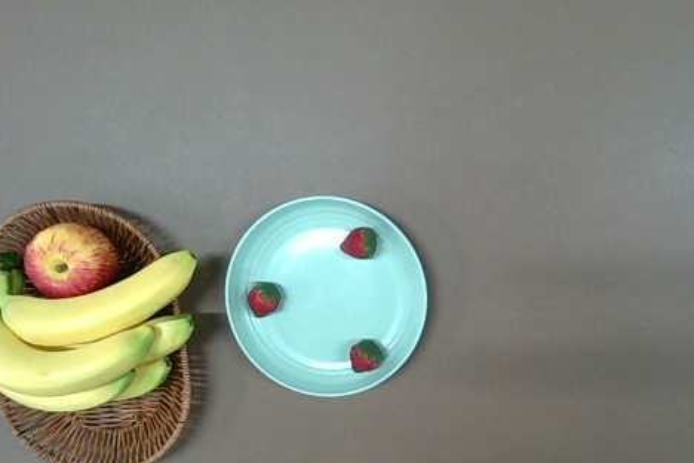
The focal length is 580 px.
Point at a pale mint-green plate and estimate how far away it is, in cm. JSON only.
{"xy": [344, 300], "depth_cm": 58.2}
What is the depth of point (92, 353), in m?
0.50
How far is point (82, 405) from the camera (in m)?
0.53
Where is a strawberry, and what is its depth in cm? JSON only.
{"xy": [361, 242], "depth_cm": 54.3}
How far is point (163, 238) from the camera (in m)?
0.58
